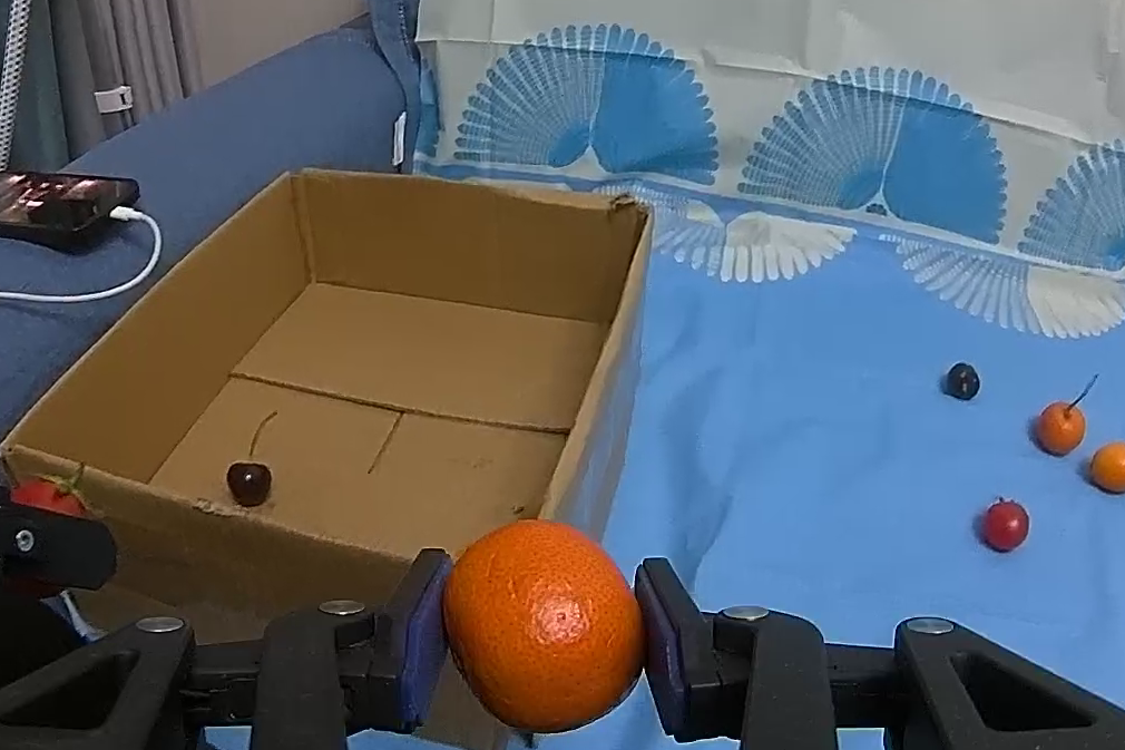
If you ran np.fliplr on the photo, which side would the dark berry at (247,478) appear on, left or right? Answer: right
Would the dark berry need a longer hook than the orange at (538,609) to pull it in to the camera? Answer: yes
If a vertical crop line were drawn between the dark berry and the orange at (538,609), which side, right or left, should you keep to retain the orange at (538,609)? Answer: right
